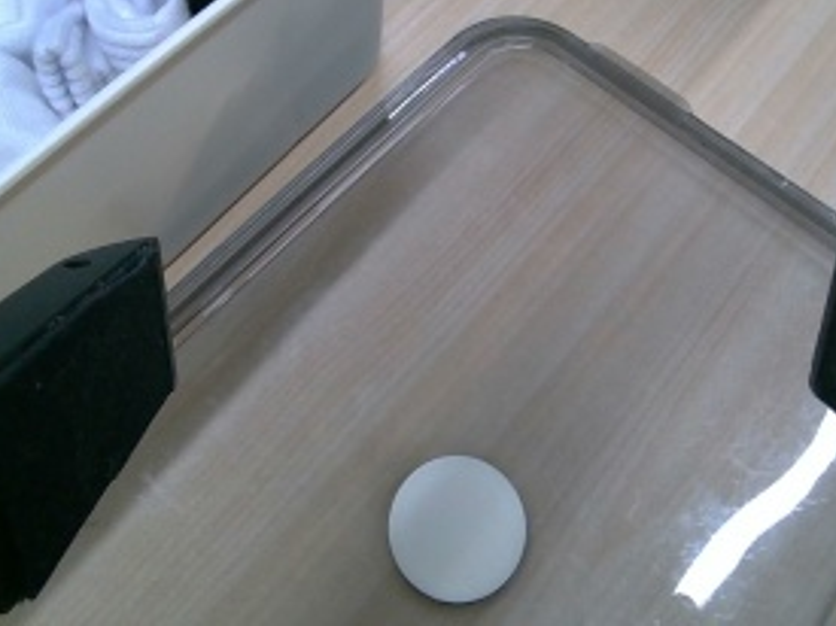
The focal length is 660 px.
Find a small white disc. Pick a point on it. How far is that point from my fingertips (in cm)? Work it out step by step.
Where the fingertips would meet: at (505, 273), depth ≈ 11.2 cm
Small white disc: at (457, 521), depth ≈ 17.0 cm
Ahead = object depth - fingertip depth = 17.0 - 11.2 = 5.8 cm
Right of the fingertips ≈ -0.7 cm
Down from the fingertips ≈ 6.5 cm
Distance = sqrt(ahead^2 + right^2 + down^2) = sqrt(5.8^2 + (-0.7)^2 + 6.5^2) = 8.7 cm
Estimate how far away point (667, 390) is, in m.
0.190
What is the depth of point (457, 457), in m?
0.176
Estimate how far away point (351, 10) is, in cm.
18.5
